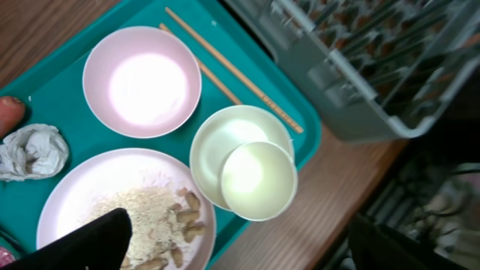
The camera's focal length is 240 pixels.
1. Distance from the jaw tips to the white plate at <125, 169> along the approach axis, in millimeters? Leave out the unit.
167
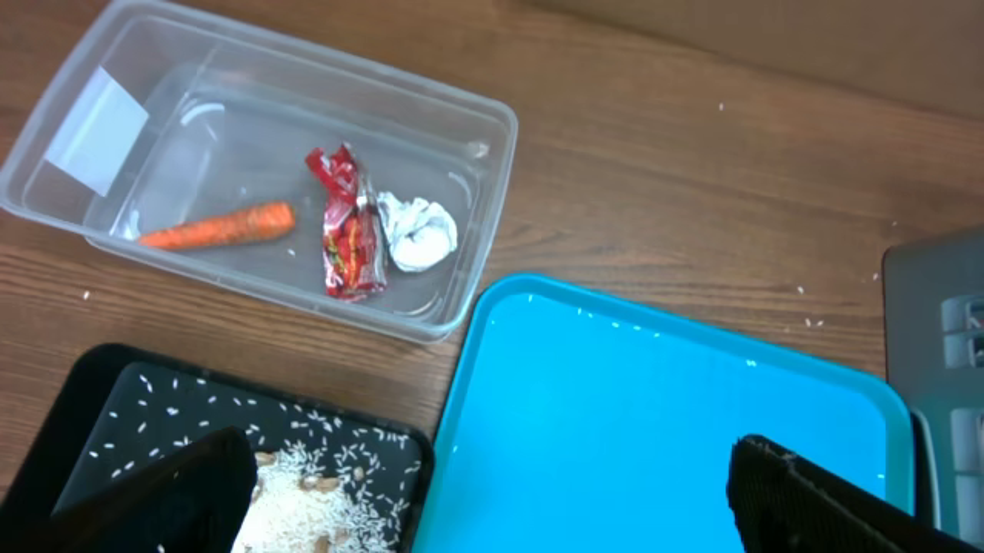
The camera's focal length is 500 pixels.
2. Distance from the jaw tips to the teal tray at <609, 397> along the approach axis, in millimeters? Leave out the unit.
274
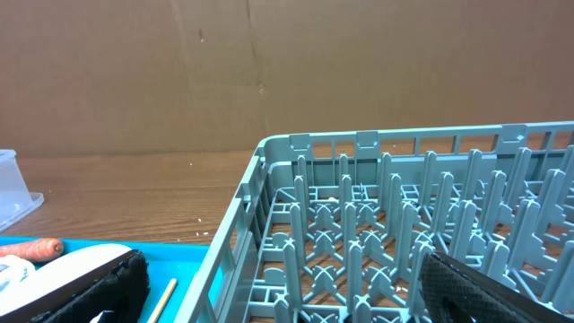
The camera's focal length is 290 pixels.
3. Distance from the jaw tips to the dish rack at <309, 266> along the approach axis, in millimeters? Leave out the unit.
171
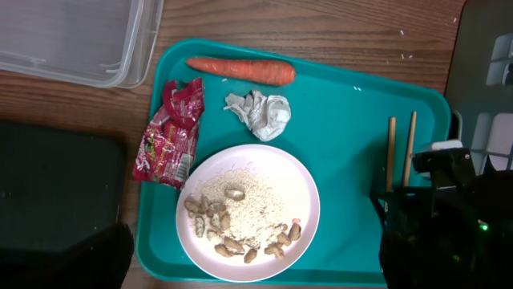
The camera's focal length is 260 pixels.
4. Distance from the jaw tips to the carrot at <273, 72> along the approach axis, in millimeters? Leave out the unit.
241
